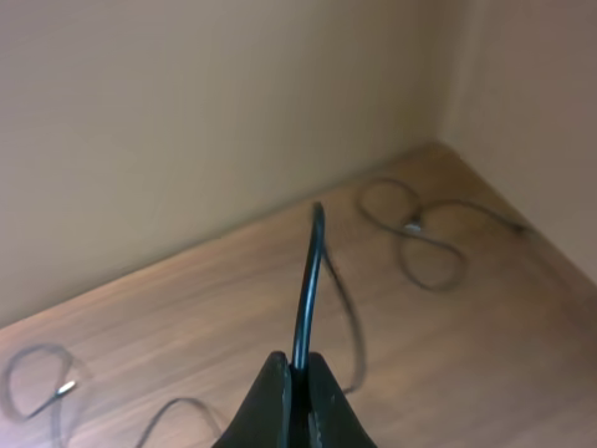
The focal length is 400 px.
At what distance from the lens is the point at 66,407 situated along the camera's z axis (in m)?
0.61

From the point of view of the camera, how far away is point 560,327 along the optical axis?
59.5cm

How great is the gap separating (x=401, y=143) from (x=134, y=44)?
0.53 metres

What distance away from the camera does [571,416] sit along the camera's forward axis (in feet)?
1.72

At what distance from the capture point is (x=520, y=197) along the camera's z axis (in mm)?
711

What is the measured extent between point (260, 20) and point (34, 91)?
288mm

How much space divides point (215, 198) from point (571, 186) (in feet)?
1.86

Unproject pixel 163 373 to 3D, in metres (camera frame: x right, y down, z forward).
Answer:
(-0.210, 0.233, 0.624)

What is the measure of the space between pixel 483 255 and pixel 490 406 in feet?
0.80

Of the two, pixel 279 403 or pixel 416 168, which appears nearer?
pixel 279 403

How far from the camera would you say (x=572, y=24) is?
506 millimetres

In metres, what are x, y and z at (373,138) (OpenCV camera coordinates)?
(0.145, -0.164, 0.777)

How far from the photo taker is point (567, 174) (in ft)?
1.96

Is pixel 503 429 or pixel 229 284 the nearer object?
pixel 503 429

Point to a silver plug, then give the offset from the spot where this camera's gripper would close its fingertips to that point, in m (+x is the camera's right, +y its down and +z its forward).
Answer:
(62, 390), offset (-0.369, 0.226, 0.531)

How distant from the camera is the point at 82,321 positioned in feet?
2.29

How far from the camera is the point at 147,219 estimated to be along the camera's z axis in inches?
26.94

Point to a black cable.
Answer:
(310, 286)

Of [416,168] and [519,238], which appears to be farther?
[416,168]
